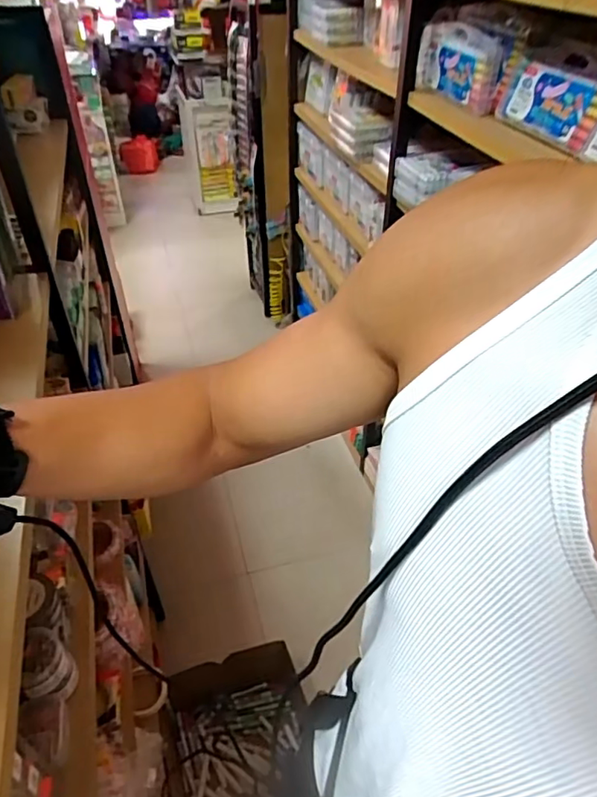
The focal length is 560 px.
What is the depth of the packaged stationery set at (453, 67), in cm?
114.2
